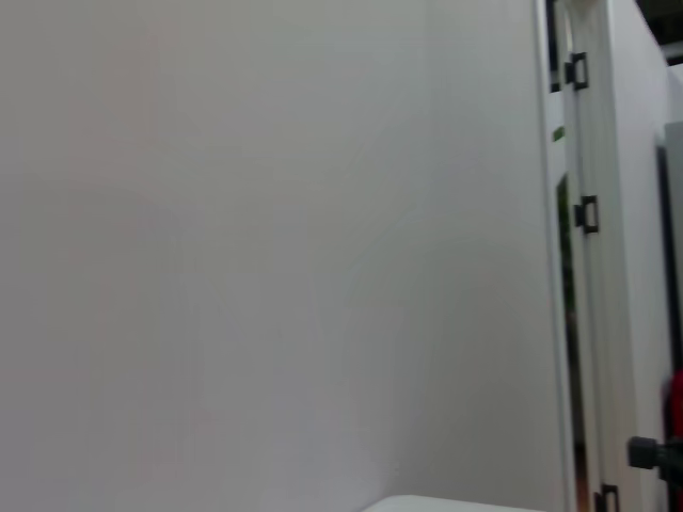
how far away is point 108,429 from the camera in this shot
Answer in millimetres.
462 mm
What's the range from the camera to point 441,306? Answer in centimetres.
92.3 cm
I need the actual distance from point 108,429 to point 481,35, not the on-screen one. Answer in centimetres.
92.8 cm
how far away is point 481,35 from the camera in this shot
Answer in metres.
1.123 m
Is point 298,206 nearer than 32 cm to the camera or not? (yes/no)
no
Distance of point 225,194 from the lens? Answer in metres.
0.558 m
